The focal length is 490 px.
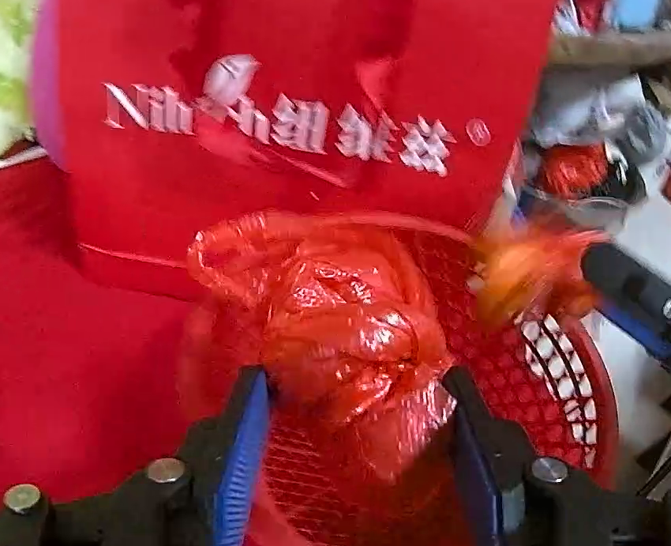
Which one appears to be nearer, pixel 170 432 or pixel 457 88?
pixel 457 88

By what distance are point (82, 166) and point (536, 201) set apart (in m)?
1.12

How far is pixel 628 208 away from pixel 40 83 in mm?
1511

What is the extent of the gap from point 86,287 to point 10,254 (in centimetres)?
12.9

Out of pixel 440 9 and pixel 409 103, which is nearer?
pixel 440 9

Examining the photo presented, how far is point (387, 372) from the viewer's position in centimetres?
10.2

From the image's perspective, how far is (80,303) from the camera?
41.4 centimetres

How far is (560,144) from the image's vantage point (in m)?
1.05

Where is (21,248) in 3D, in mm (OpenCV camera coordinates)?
(-355, -24, 464)

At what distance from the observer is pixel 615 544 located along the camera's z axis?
2.41 inches

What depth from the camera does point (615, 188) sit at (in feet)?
4.04

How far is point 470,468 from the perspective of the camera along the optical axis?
8.7 centimetres

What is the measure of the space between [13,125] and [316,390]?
0.85 metres

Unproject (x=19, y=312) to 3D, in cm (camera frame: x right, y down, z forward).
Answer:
(-30.7, 4.1, 39.8)

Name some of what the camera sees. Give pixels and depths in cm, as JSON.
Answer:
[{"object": "red gift bag", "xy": [304, 69], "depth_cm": 29.0}, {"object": "crumpled red plastic bag", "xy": [351, 329], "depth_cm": 10.6}]

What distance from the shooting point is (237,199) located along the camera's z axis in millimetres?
357

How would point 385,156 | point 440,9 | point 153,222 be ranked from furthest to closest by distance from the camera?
1. point 153,222
2. point 385,156
3. point 440,9

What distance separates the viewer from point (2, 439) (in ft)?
1.00
